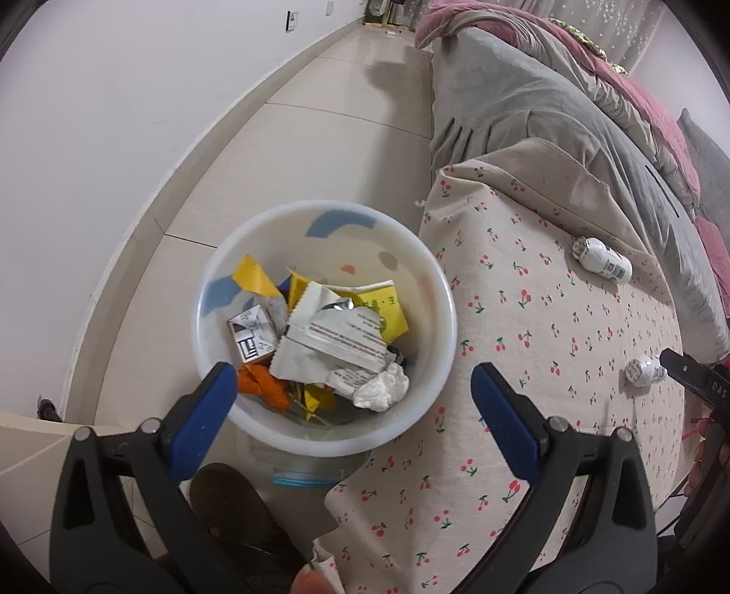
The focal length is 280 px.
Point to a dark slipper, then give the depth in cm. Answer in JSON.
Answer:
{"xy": [232, 507], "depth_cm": 27.4}

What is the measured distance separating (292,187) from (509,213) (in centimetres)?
50.6

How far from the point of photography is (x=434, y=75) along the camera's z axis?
86.1cm

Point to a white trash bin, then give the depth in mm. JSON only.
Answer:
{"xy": [438, 293], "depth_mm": 200}

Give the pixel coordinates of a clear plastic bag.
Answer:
[310,471]

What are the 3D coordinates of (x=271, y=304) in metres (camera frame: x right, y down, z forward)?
(-0.061, 0.012, 0.203)

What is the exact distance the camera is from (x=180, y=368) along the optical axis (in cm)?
41.7

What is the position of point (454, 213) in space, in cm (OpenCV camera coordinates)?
(10.0, -7.5, 26.0)

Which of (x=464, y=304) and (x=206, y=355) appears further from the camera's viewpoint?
(x=464, y=304)

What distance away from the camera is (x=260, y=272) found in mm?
178

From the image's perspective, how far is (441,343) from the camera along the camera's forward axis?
18.7 centimetres

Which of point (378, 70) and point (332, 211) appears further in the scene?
point (378, 70)

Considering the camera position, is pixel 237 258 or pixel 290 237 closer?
pixel 237 258

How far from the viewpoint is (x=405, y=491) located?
0.167 m

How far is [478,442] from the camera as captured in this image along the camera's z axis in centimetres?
15.3

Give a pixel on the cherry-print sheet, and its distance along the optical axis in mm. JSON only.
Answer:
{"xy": [524, 347], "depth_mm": 187}

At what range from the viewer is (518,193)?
0.791 ft

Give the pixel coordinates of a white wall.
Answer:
(113,114)

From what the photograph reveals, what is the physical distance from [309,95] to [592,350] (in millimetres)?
1047

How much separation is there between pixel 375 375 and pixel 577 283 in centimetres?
23.4

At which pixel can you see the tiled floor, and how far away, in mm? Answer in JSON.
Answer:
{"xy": [319, 137], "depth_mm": 713}

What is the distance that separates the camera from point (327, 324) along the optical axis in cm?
19.4

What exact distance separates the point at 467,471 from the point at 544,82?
406mm
